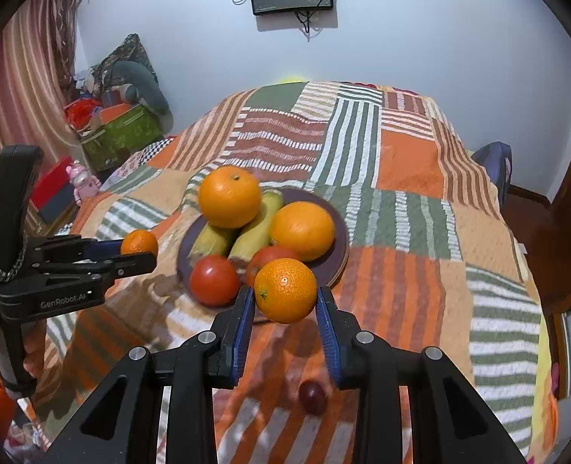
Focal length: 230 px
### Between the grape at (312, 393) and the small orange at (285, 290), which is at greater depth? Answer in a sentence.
In terms of distance to the camera, between the grape at (312, 393) and the small orange at (285, 290) the larger belongs to the grape.

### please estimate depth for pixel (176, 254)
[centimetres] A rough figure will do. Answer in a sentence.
The camera sees pixel (176, 254) at a depth of 27 cm.

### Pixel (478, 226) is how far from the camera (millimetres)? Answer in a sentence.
From the lens, pixel (478, 226) is about 243 mm away.

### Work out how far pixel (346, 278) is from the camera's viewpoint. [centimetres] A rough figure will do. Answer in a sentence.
The distance from the camera to pixel (346, 278) is 21 cm.

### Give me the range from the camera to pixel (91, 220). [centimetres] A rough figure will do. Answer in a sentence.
The z-distance from the camera to pixel (91, 220) is 30 cm.

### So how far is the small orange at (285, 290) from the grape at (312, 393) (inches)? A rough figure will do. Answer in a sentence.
Taking depth into account, the small orange at (285, 290) and the grape at (312, 393) are 3 in apart.

